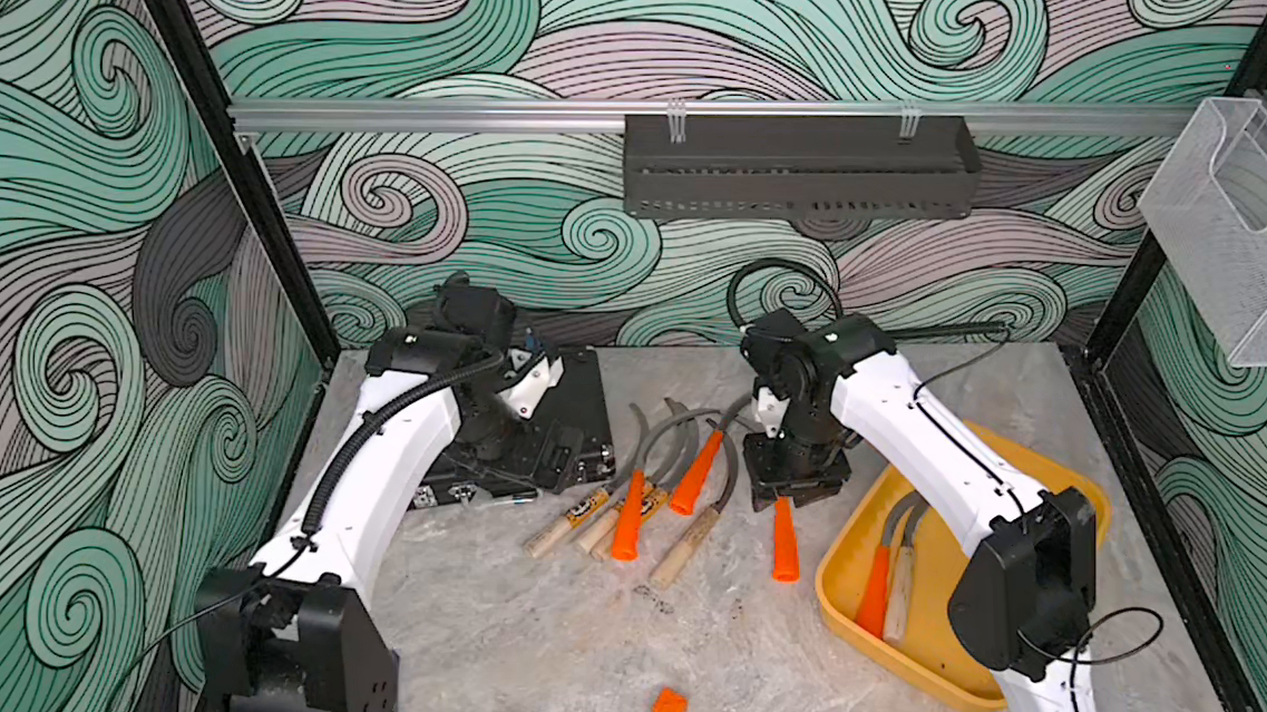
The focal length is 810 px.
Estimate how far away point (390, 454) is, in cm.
54.5
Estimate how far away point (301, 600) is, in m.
0.480
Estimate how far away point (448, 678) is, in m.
0.909
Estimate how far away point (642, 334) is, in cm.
126.2
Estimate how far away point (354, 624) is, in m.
0.466
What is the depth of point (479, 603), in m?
0.969
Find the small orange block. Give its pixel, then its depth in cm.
(669, 708), 86.4 cm
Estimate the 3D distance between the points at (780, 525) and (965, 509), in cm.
46.2
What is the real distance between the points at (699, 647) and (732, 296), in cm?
40.4
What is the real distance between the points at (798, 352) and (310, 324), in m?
0.824
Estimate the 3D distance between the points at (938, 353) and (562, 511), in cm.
63.1
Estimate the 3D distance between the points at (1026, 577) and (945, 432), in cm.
12.2
